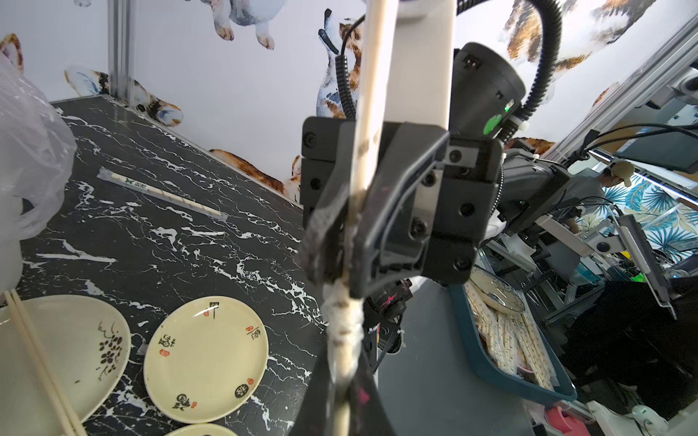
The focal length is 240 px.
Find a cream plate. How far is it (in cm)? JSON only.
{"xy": [207, 353], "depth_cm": 33.8}
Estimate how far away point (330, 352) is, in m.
0.07
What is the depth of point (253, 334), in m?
0.38
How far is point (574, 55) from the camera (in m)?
0.48
